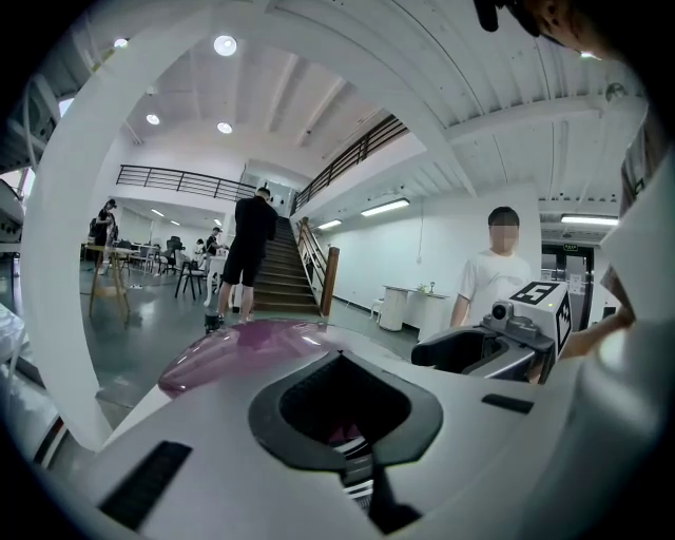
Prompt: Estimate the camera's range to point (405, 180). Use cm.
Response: 243.1 cm

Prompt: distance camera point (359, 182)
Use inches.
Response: 96.9 in

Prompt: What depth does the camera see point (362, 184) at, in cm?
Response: 245.1 cm

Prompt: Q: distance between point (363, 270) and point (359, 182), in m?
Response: 2.157 m

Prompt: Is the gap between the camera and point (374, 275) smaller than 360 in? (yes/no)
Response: yes

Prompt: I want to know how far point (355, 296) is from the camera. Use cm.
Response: 413.3 cm

